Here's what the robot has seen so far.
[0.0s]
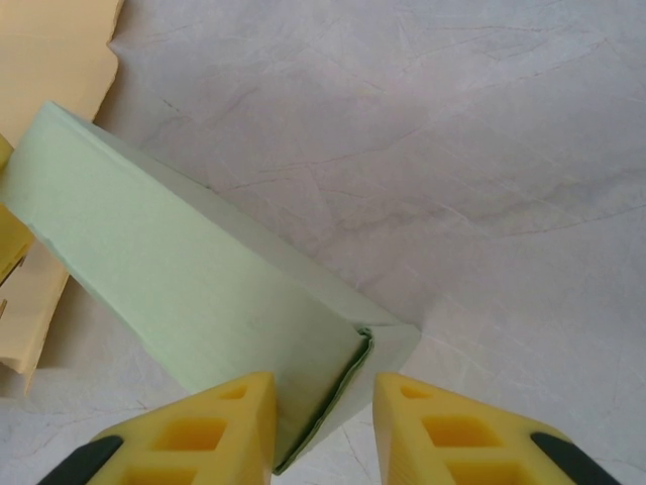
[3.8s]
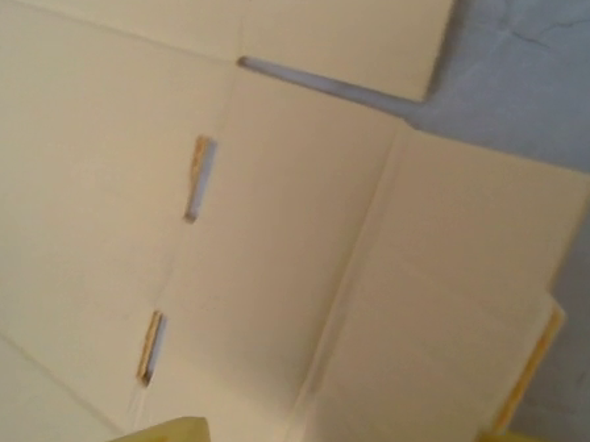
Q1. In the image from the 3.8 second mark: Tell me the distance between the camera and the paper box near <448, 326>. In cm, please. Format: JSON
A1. {"answer_cm": 9.3}

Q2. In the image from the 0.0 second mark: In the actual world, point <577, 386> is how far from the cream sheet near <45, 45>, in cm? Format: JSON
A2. {"answer_cm": 43.4}

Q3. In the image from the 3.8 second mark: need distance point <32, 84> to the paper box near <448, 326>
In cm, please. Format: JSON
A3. {"answer_cm": 13.8}

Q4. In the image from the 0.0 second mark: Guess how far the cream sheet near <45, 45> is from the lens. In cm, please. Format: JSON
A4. {"answer_cm": 32.8}

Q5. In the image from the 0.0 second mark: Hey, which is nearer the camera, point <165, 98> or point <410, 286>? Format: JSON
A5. {"answer": "point <410, 286>"}

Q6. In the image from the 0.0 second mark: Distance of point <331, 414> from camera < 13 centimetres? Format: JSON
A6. {"answer": true}

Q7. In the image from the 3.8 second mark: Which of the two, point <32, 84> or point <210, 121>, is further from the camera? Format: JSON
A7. {"answer": "point <32, 84>"}

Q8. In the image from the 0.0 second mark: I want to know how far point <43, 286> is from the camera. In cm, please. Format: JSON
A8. {"answer_cm": 27.2}

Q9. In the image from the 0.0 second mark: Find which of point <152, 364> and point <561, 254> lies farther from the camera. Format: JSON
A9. {"answer": "point <152, 364>"}

